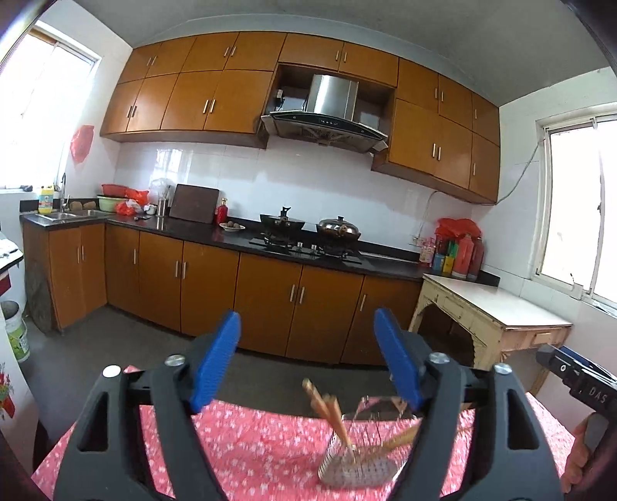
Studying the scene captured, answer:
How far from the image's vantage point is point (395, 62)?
1315 millimetres

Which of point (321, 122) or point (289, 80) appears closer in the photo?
point (321, 122)

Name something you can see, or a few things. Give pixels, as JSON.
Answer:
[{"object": "sink", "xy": [69, 216]}, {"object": "basket", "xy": [356, 460]}]

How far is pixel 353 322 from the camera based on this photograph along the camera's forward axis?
1431mm

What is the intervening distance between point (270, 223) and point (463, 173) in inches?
58.63

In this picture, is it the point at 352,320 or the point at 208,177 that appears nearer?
the point at 352,320

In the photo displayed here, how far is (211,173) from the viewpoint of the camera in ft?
5.856

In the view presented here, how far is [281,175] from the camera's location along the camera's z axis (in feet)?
5.921

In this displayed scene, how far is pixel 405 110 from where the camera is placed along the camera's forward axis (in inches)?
54.66

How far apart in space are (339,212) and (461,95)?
1.525 meters

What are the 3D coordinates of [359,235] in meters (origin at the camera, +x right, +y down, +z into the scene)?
(0.350, -0.101, 1.582)

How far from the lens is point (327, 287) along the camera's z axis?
1.382 m

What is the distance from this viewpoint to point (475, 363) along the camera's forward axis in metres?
0.712

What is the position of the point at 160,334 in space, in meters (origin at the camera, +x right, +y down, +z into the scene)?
(-1.028, 0.586, 1.356)

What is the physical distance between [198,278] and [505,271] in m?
2.192

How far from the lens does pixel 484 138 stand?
1425 mm

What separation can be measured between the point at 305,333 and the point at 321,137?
1.362m

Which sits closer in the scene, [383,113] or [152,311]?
[152,311]
